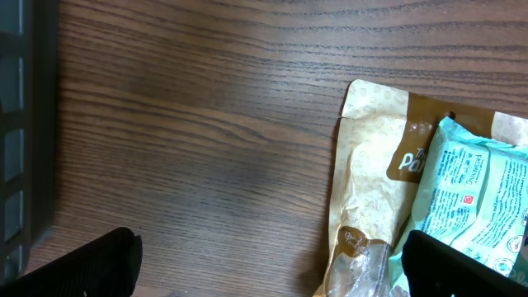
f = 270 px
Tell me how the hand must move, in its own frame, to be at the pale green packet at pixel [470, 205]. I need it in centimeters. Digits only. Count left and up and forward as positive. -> -14, -4, 7
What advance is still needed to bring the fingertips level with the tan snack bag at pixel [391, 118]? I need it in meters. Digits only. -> 0.11
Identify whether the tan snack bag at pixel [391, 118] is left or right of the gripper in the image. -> right
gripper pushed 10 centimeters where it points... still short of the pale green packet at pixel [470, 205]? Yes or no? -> No.
